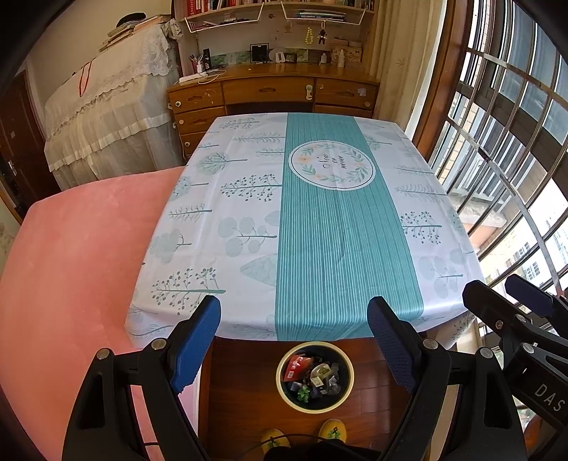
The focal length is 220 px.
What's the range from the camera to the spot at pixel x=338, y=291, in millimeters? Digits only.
315
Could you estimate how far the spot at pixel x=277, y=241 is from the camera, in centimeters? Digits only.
36.3
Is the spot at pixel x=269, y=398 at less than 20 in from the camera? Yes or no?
no
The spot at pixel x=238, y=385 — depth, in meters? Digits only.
0.769
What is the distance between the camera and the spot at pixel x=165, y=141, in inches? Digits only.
45.3
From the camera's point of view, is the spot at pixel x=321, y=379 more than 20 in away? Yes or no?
yes
